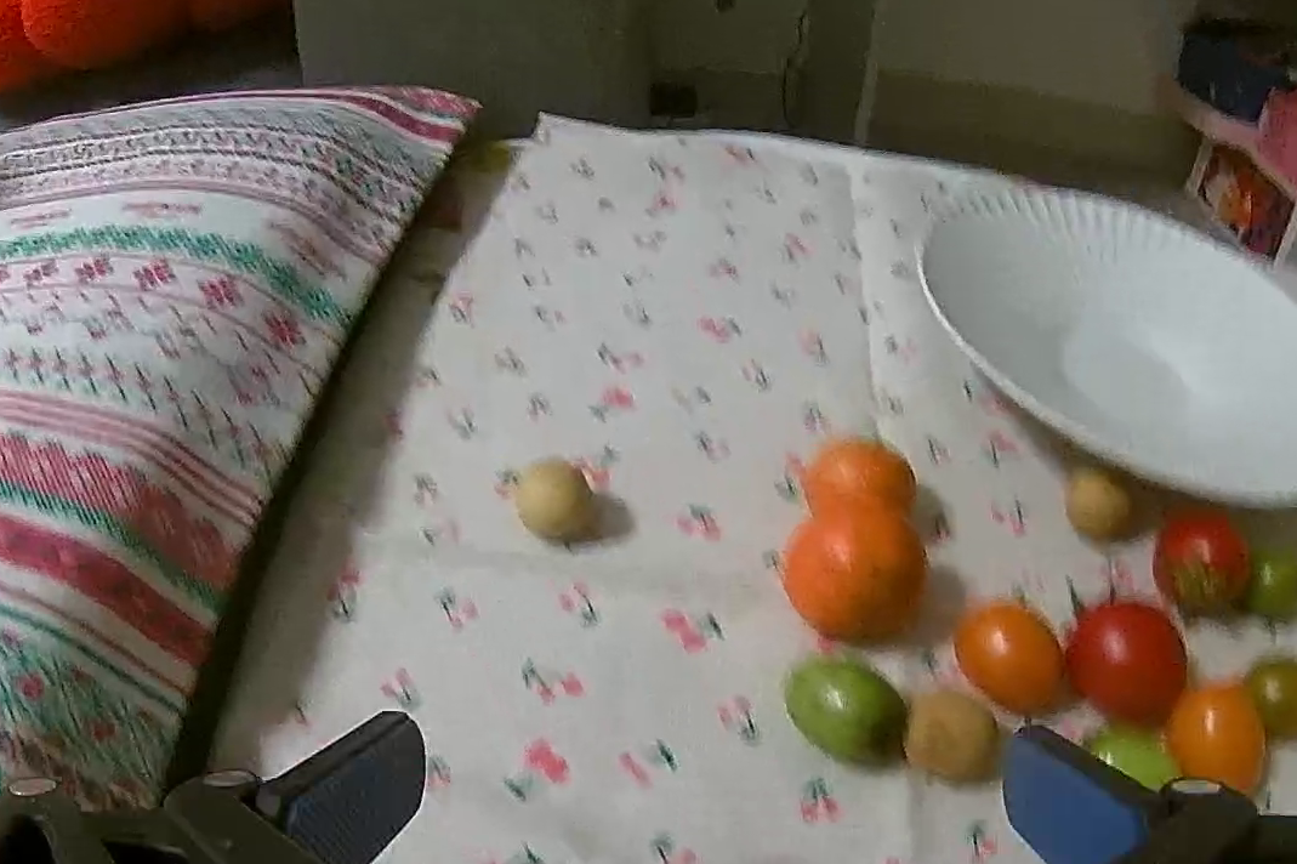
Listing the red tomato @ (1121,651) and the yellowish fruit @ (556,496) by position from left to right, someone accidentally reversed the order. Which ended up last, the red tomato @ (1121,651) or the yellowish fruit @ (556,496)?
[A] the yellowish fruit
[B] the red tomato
A
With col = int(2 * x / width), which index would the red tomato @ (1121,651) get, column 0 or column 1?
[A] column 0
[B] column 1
B
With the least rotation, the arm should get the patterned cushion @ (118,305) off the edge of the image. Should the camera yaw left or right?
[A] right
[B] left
A
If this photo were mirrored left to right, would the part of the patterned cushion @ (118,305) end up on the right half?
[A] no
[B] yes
B
